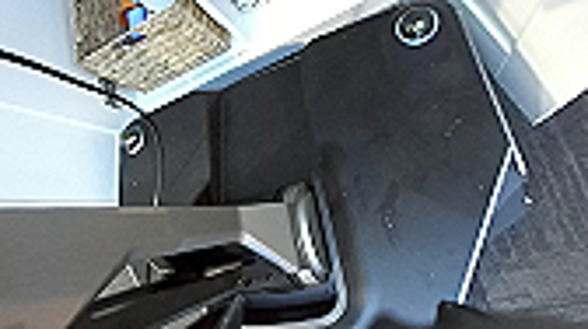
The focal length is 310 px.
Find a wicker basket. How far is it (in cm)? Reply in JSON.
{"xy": [187, 40], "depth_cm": 71.0}
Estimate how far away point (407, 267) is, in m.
0.369
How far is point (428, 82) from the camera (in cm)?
40.5
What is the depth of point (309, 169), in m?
0.475
